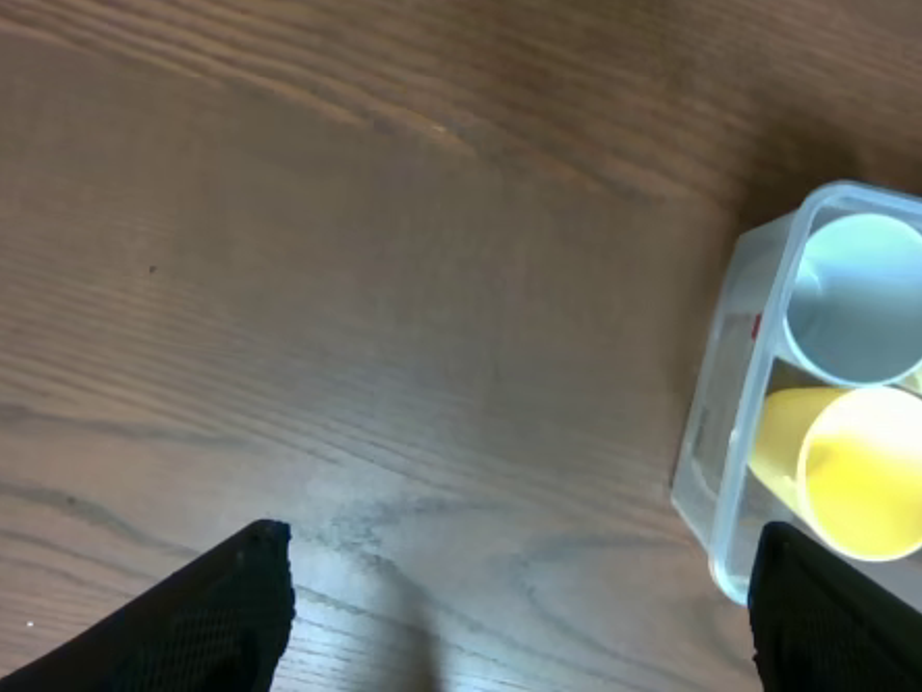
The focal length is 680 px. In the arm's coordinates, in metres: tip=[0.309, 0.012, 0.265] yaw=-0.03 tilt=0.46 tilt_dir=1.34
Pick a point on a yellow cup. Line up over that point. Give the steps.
Yellow cup: at (854, 456)
Where the gripper would land: (459, 374)
Gap right in the picture ≈ 0.191 m
Gap up in the picture ≈ -0.035 m
Picture right, in the arm's axes = (cos(yaw), sin(yaw)) = (cos(-0.03), sin(-0.03)) = (1.000, -0.030)
Picture up, in the arm's axes = (-sin(yaw), cos(yaw)) = (0.030, 1.000)
Move = gap right × picture right + gap up × picture up = 0.191 × (1.000, -0.030) + (-0.035) × (0.030, 1.000) = (0.190, -0.041) m
Target = tip + move = (0.309, 0.012) + (0.190, -0.041) = (0.499, -0.029) m
Distance to move = √(0.190² + (-0.041)²) = 0.194 m
Lined up before the move (within 0.02 m)? 0.194 ≥ 0.02, so no
